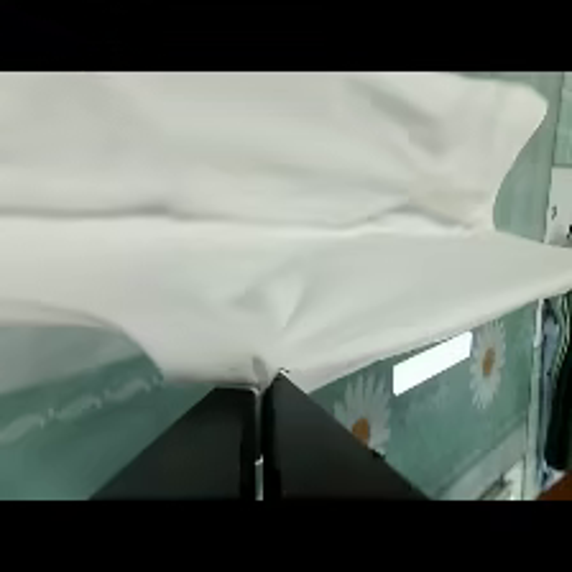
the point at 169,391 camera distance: 0.383 metres
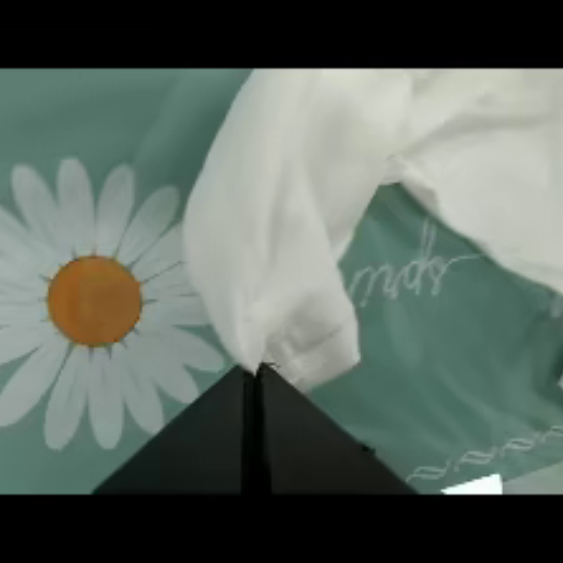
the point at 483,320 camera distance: 0.355 metres
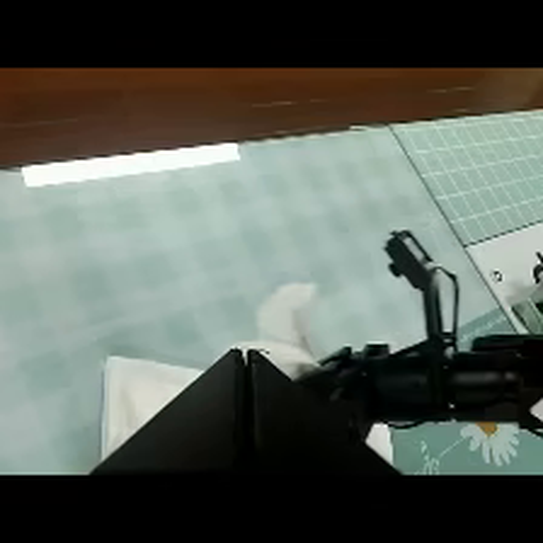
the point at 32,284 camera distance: 0.578 metres
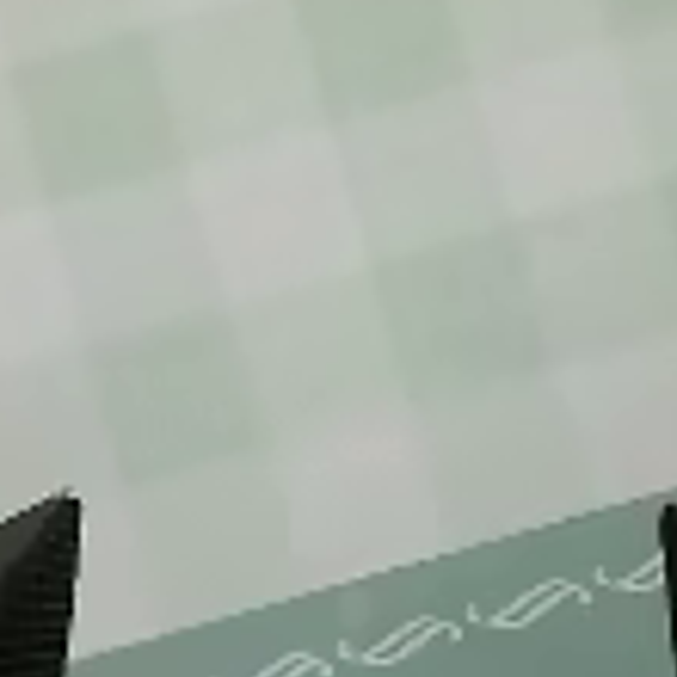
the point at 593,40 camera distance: 0.384 metres
